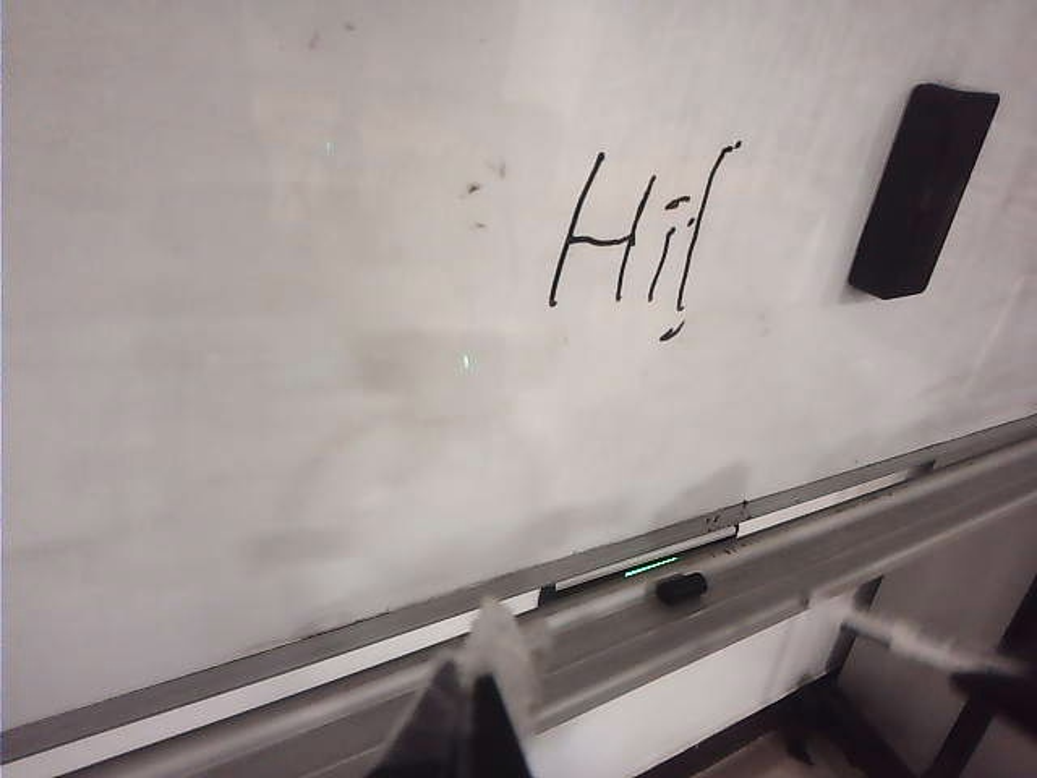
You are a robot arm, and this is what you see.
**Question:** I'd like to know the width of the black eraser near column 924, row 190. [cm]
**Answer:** The black eraser near column 924, row 190 measures 5 centimetres across.

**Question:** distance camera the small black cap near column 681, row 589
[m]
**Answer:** The camera is separated from the small black cap near column 681, row 589 by 0.50 metres.

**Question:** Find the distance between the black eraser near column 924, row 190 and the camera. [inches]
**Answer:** Looking through the camera, the black eraser near column 924, row 190 is about 17 inches away.

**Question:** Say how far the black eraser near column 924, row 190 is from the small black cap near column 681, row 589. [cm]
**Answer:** From the black eraser near column 924, row 190 to the small black cap near column 681, row 589 it is 29 centimetres.

